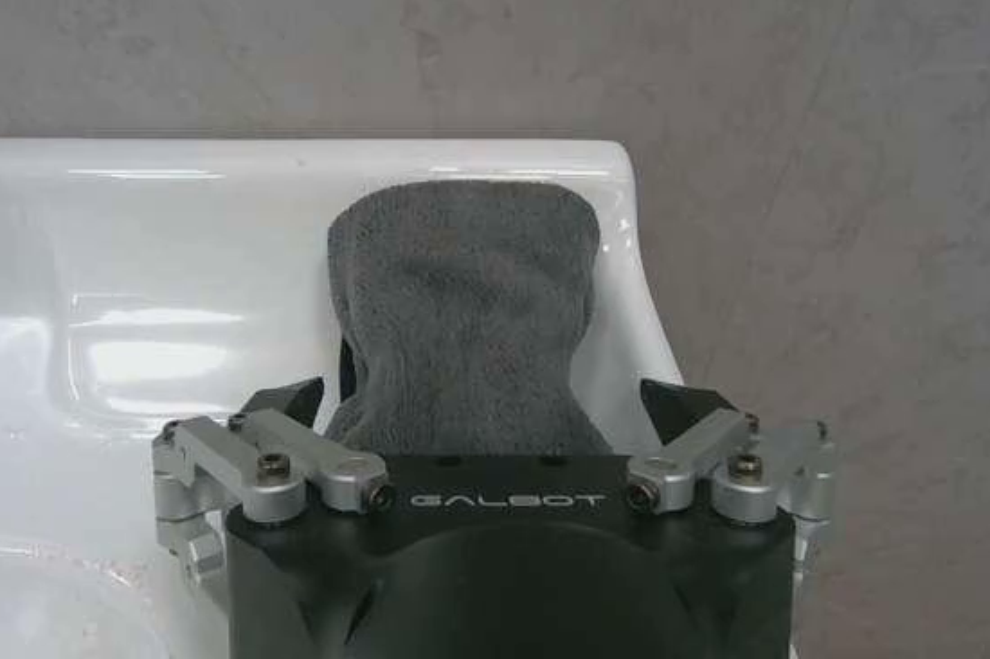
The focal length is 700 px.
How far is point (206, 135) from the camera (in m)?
0.263
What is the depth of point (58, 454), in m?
0.228
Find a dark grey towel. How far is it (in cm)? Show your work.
Pixel: (468, 308)
Edges: (338, 319), (592, 317)
Size in pixels = √((592 − 338)² + (319 − 317)²) = 254 px
Real size ≈ 7.8 cm
Distance from the camera = focal length × real size ÷ size in pixels = 700 × 7.8 ÷ 254 = 21.5 cm
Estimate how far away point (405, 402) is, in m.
0.185
